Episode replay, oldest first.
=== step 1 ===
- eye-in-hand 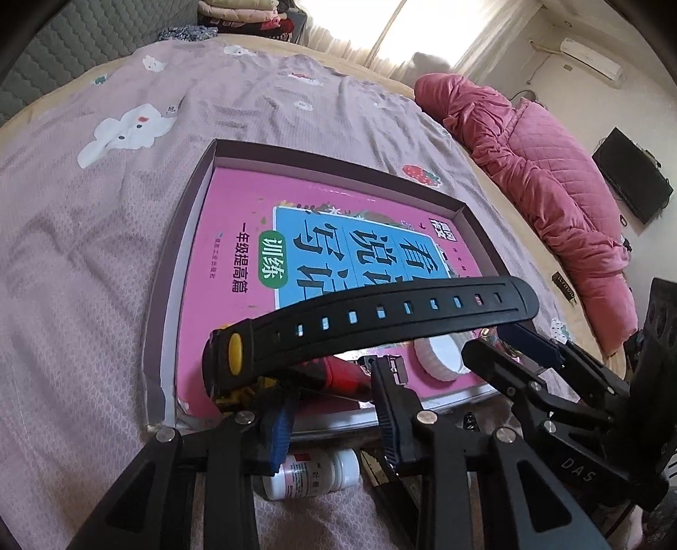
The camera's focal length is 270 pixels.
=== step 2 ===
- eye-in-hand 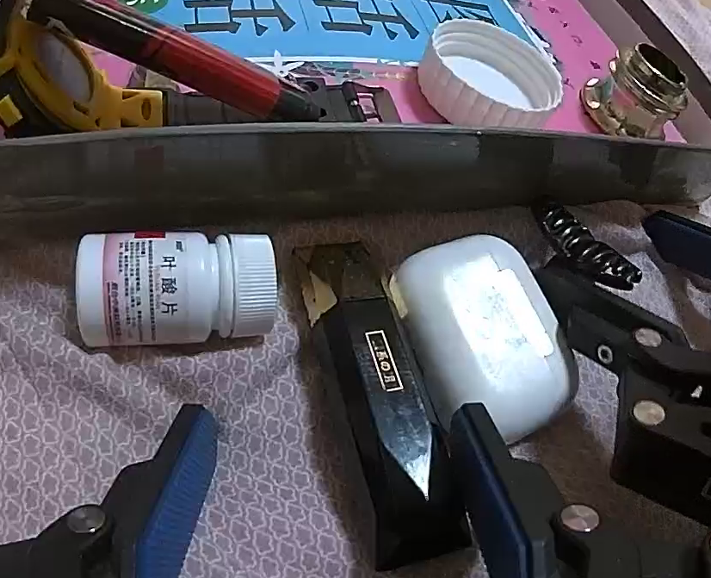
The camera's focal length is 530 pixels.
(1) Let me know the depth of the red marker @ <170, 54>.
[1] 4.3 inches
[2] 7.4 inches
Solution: 1
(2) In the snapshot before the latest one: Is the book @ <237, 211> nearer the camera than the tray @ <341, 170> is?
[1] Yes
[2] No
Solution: 1
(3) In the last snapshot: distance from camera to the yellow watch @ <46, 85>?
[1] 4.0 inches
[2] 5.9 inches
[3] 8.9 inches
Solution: 1
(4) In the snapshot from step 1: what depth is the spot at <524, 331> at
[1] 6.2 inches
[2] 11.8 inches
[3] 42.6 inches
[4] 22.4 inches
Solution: 1
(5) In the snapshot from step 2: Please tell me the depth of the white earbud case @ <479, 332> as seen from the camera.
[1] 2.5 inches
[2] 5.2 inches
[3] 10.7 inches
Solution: 2
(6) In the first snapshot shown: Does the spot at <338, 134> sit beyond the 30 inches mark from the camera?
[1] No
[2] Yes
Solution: 1
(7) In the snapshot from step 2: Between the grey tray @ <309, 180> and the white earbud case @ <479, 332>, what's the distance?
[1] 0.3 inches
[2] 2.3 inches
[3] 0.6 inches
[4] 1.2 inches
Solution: 2
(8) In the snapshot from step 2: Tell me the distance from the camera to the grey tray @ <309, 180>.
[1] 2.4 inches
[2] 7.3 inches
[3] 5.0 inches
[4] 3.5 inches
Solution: 3
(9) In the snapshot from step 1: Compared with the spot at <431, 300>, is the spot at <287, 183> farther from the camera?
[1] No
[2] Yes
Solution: 2
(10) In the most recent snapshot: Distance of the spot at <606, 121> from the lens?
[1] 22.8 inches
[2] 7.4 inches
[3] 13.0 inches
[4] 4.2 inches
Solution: 2
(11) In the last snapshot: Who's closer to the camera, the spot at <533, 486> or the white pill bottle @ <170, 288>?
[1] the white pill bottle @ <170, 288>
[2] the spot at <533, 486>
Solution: 2
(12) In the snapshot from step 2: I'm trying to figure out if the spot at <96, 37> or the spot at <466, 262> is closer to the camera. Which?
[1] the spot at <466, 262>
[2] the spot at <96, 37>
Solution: 2
